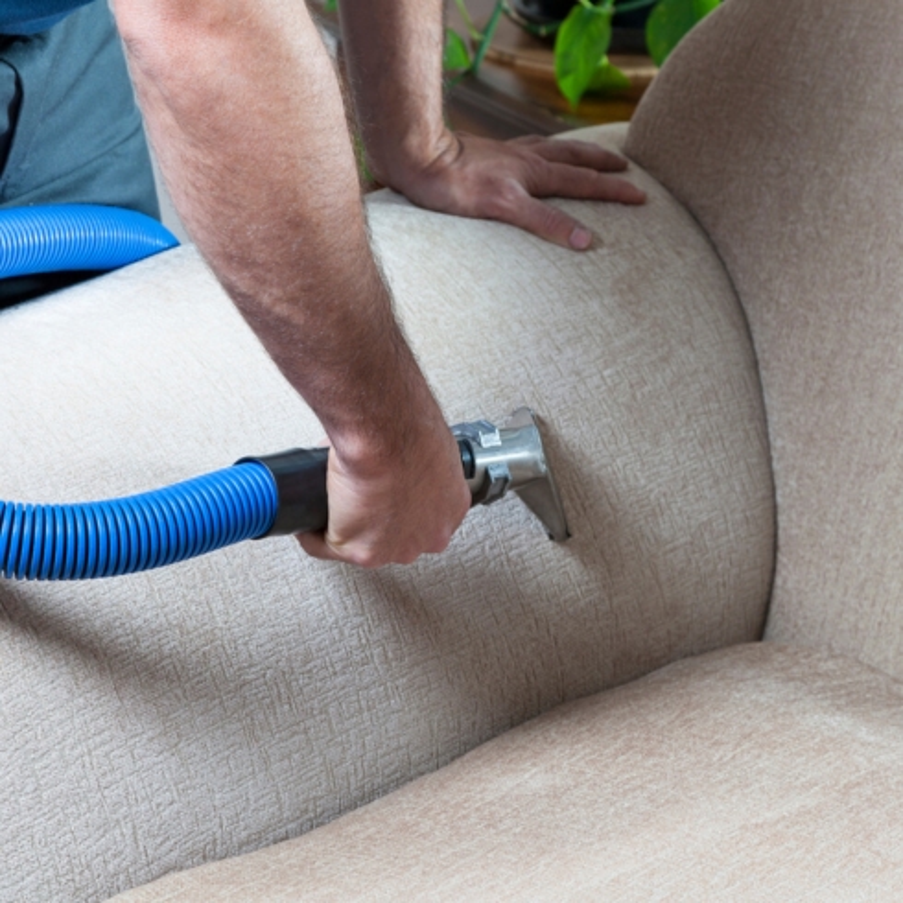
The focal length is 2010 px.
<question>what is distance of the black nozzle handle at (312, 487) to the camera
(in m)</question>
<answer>Around 1.378 m.</answer>
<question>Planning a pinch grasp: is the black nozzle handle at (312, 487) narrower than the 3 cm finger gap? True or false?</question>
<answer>False.</answer>
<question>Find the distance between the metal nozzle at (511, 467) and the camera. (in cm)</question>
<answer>Around 147.8 cm.</answer>
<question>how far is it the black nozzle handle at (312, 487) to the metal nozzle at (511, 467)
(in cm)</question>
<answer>Around 17.2 cm.</answer>
